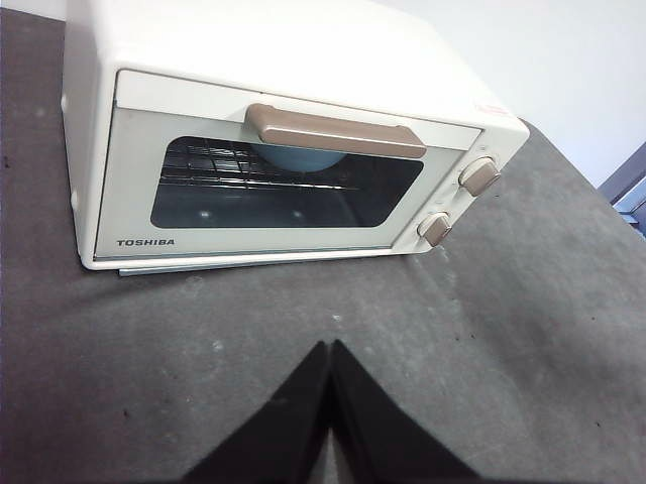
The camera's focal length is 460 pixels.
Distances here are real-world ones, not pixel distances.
Q1. Checking: how far is pixel x=596, y=301 from pixel x=500, y=243? Answer in a sentence.
A1. I'd say 170mm.

Q2. how far is pixel x=619, y=133 from pixel x=211, y=296 in real life
Tell me briefly.
A2. Roughly 1553mm.

Q3. I want to know how far pixel x=619, y=133 is from the camera. Answer in a sentence.
A3. It's roughly 1492mm from the lens.

Q4. In this image, which is closer: pixel x=596, y=301 or pixel x=513, y=36? Answer in a sentence.
A4. Pixel x=596, y=301 is closer to the camera.

Q5. depth from camera for pixel x=103, y=369
Tell me briefly.
A5. Roughly 335mm.

Q6. Check which of pixel x=500, y=243 and pixel x=211, y=296 is farther from the camera. Tell me briefly.
A6. Pixel x=500, y=243, I'd say.

Q7. How far does pixel x=524, y=198 lie from the point of view of this shot? Answer in a sentence.
A7. Its depth is about 846mm.

